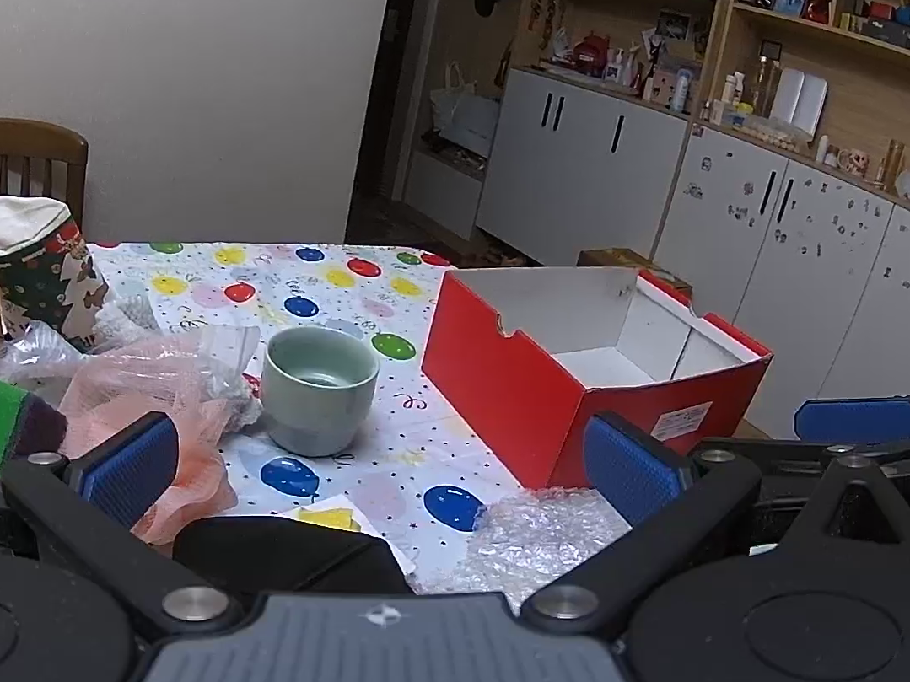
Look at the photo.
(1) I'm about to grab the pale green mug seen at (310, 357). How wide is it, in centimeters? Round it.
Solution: around 8 cm
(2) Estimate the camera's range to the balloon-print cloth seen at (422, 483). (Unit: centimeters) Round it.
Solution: around 47 cm
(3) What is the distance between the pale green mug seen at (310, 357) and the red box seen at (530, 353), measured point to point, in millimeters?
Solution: around 176 mm
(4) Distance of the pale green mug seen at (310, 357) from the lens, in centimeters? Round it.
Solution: around 51 cm
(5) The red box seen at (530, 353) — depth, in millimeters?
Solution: around 477 mm
